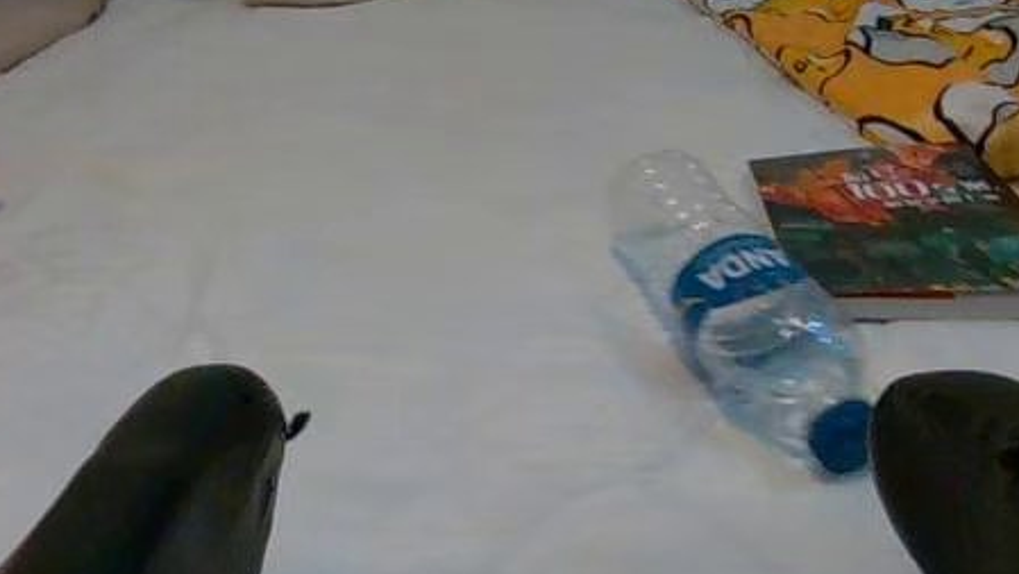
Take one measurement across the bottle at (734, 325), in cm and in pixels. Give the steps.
Physical span: about 6.6 cm
Edge pixels: (685, 364), (805, 270)
Span in pixels = sqrt((805 - 685)^2 + (364 - 270)^2) = 152 px
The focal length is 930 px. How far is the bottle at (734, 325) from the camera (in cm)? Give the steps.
Distance from the camera = focal length * physical span / span in pixels = 930 * 6.6 / 152 = 40.4 cm
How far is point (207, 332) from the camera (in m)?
0.481
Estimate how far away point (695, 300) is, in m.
0.405
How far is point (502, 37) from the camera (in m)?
0.965
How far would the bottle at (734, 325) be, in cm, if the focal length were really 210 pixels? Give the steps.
Distance from the camera = focal length * physical span / span in pixels = 210 * 6.6 / 152 = 9.1 cm
